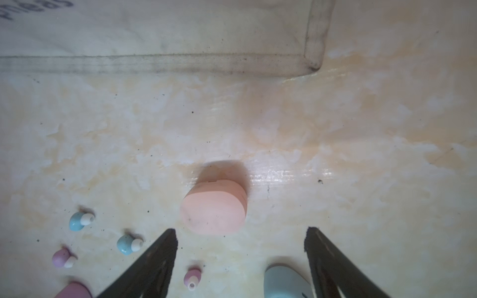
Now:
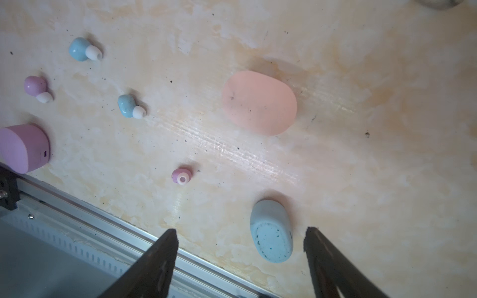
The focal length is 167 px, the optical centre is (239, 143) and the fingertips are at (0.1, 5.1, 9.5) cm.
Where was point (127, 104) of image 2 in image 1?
[124, 245]
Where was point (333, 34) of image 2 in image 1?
[242, 126]
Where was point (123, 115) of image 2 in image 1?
[125, 253]
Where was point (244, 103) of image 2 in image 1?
[200, 220]
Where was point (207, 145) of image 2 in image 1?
[200, 244]
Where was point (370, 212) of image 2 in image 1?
[370, 239]
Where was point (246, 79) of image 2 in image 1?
[192, 201]
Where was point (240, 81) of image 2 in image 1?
[189, 205]
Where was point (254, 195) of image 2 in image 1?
[259, 267]
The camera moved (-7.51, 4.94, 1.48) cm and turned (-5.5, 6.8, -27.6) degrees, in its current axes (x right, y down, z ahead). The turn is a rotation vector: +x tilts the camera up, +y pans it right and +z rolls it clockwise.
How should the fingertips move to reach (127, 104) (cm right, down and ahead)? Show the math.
Same point in image 1: (124, 245)
Lens distortion: small
With the camera's turn undone = (124, 245) rotated by (5.5, -6.8, 27.6) degrees = (63, 162)
Parallax in x = 63 - 127 = -64 px
Pixels from centre = 63 - 239 = -176 px
Depth = (focal length × move right - pixels from centre × move ahead) / parallax = (167 × (-7.51) - (-176) × 1.48) / (-64) = (-1254.17 - (-260.48)) / (-64) = -993.69 / (-64) = 15.5 cm
Right of the camera ≈ -10.5 cm
Down from the camera ≈ -3.4 cm
From the fingertips = (right, down, depth) - fingertips = (-10.5, -3.4, 15.5) - (0.1, 5.1, 9.5) = (-10.6, -8.5, 6.0) cm
If I closed now, would that point be between the fingertips? no
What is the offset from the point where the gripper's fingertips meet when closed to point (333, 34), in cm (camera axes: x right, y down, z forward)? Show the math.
Same point in image 1: (242, 126)
Lens distortion: small
With the camera's turn undone = (242, 126) rotated by (5.5, -6.8, 27.6) degrees = (234, 109)
Parallax in x = 234 - 333 = -99 px
Pixels from centre = 234 - 239 = -5 px
Depth = (focal length × move right - pixels from centre × move ahead) / parallax = (167 × (-7.51) - (-5) × 1.48) / (-99) = (-1254.17 - (-7.4)) / (-99) = -1246.77 / (-99) = 12.6 cm
Right of the camera ≈ 7.1 cm
Down from the camera ≈ -7.8 cm
From the fingertips = (right, down, depth) - fingertips = (7.1, -7.8, 12.6) - (0.1, 5.1, 9.5) = (7.0, -12.9, 3.1) cm
If I closed now, would that point be between the fingertips? no
